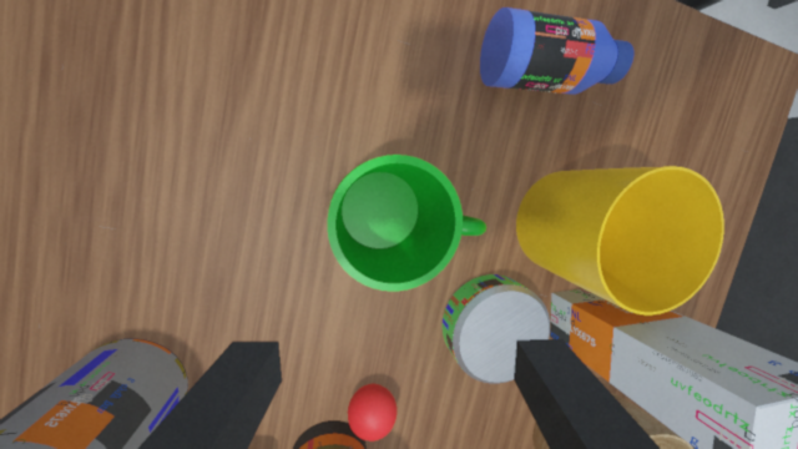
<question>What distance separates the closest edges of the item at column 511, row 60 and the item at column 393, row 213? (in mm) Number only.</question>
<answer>83</answer>
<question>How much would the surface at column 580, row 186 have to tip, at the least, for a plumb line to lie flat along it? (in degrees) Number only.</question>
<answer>2</answer>
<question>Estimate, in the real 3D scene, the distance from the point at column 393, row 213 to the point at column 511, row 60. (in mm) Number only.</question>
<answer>134</answer>
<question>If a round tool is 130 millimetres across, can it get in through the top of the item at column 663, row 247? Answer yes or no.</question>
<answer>No</answer>
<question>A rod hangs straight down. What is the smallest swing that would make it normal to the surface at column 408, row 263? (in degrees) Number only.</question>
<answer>87</answer>
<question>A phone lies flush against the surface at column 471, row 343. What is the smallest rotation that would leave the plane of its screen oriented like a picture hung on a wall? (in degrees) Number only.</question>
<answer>90</answer>
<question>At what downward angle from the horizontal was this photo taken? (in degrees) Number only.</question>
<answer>76</answer>
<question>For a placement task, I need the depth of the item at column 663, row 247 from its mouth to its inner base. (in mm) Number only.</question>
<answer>90</answer>
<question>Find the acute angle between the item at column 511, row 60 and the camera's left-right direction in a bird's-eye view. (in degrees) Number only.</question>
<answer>2</answer>
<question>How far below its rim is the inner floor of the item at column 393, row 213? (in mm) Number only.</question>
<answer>70</answer>
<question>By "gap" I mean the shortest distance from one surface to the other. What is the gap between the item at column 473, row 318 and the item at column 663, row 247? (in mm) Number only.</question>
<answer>22</answer>
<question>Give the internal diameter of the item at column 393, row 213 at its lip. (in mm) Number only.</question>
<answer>71</answer>
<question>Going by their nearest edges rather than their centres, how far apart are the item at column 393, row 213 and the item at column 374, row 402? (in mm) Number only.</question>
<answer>102</answer>
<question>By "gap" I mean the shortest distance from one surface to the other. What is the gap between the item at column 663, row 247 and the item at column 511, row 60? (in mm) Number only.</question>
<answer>58</answer>
